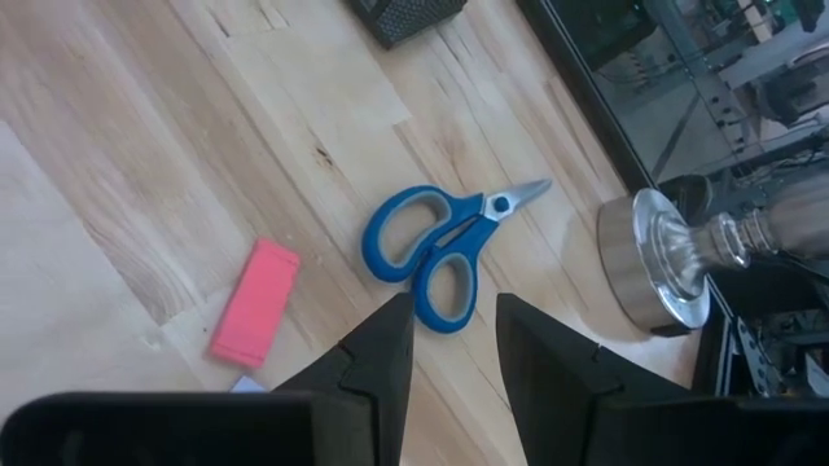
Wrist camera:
Query: Suppose the gripper extends 6 cm forward. Do the fingertips end up beyond the point level with the small pink eraser? Answer yes or no.
Result: yes
Query: In the camera frame, which vertical direction should the end effector take to move away from the small pink eraser: up or down?
Result: up
Query: Destination is the small pink eraser. Moving the scissors there: closer to the camera or farther from the camera?
Result: closer
Query: The camera is staying still. Which way should the small pink eraser move so it's centred from side to side in the photo?
Result: right
